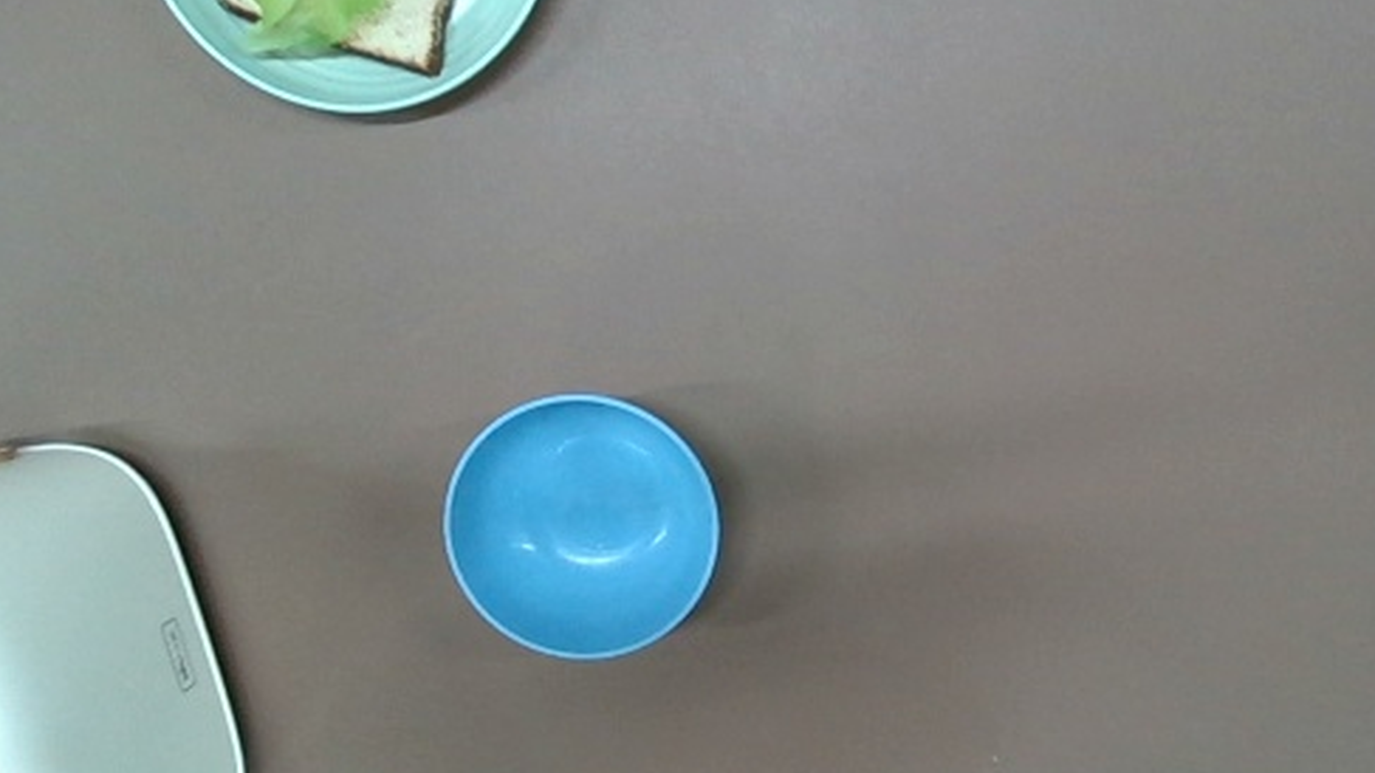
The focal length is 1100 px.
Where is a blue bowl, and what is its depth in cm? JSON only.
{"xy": [583, 526], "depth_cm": 58.5}
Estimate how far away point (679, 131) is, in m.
0.560
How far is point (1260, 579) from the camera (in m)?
0.607
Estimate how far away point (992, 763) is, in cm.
62.5
